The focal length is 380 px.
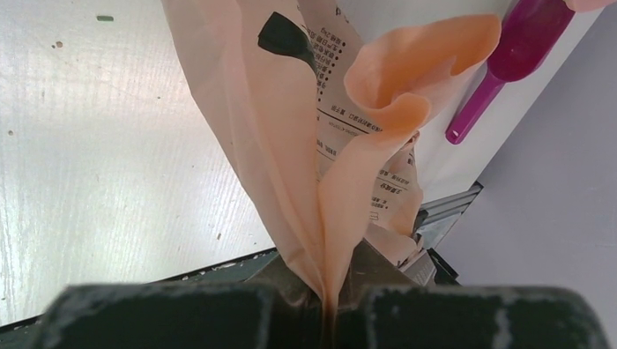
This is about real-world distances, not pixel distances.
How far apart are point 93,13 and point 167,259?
22.2 cm

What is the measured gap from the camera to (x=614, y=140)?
0.612 meters

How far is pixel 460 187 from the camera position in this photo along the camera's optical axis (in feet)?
2.351

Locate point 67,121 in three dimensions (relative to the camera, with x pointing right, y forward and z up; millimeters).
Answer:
(-132, 217, 30)

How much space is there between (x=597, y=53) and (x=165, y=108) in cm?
71.7

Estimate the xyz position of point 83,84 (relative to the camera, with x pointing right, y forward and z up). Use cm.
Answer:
(-11.9, 20.8, 4.8)

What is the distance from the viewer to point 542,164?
0.705 meters

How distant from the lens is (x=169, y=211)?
31.0cm

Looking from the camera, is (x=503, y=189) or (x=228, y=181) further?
(x=503, y=189)

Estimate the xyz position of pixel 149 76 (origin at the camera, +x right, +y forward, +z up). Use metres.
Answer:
(-0.092, 0.225, 0.057)

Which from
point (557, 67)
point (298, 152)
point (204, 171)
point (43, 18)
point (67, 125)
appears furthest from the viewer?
point (557, 67)

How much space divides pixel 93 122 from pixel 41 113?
0.98 inches

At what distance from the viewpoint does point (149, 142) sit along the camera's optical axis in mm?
256

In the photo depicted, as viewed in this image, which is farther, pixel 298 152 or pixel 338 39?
pixel 338 39

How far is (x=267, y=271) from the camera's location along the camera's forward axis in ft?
0.283

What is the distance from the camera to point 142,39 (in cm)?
20.9

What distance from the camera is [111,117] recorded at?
23.0cm

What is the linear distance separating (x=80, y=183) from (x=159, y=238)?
91mm

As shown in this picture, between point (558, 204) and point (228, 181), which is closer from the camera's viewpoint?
point (228, 181)

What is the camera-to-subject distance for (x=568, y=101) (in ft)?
2.154

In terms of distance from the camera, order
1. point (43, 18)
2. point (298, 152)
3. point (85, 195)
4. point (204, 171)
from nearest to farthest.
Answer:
point (298, 152) < point (43, 18) < point (85, 195) < point (204, 171)

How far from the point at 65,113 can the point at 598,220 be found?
796 millimetres
